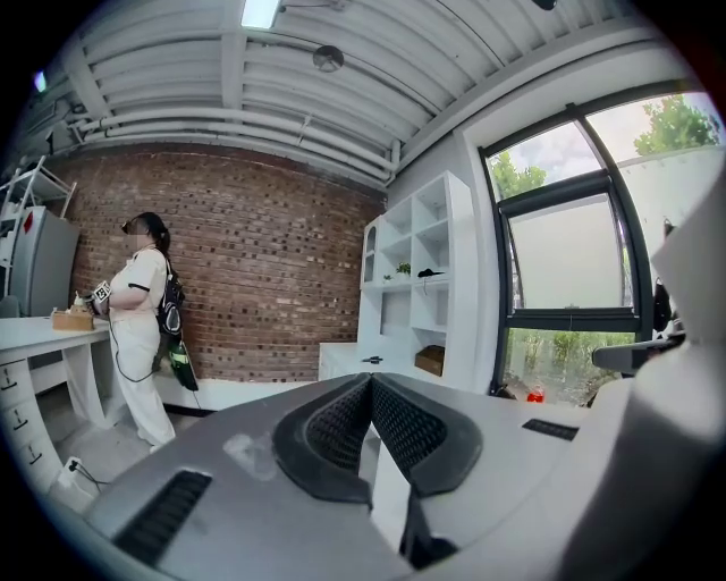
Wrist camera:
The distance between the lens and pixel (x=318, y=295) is 154 centimeters.
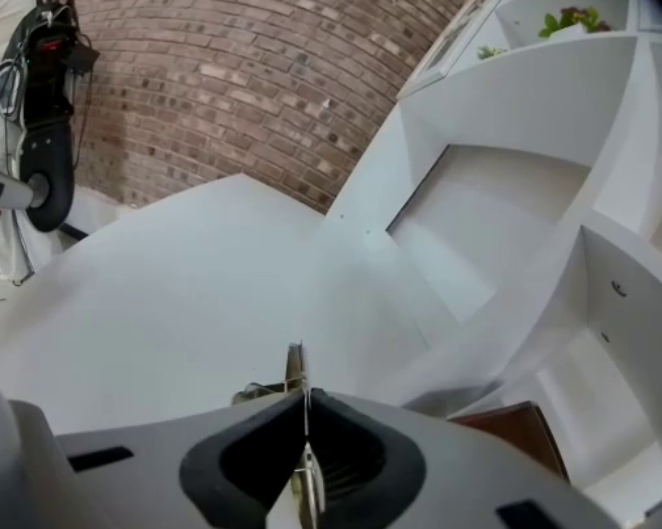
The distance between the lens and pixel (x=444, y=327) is 45 centimeters.
